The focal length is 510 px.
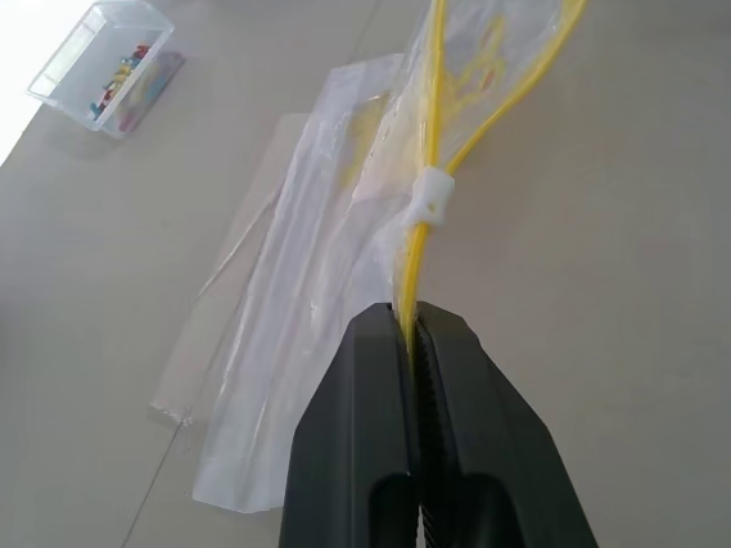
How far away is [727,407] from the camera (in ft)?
0.413

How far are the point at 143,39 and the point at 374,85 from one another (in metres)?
0.252

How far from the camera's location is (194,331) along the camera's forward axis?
0.243 metres

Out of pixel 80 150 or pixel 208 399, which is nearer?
pixel 208 399

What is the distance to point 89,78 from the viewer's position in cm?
41.1

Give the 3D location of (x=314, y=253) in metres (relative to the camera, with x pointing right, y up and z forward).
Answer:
(-0.023, 0.009, 0.225)

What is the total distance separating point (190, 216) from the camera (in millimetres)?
290

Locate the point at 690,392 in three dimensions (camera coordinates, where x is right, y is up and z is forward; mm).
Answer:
(83, -30, 131)

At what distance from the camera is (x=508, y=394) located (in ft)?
0.228

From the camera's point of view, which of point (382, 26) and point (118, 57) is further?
point (118, 57)

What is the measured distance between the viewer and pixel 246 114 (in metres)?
0.309

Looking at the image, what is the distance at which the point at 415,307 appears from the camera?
88mm

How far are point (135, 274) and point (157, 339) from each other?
58 millimetres

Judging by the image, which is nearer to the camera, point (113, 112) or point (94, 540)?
point (94, 540)

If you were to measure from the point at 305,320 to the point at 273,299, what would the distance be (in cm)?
2.3

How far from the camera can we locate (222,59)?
361 mm

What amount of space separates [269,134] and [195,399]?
5.94 inches
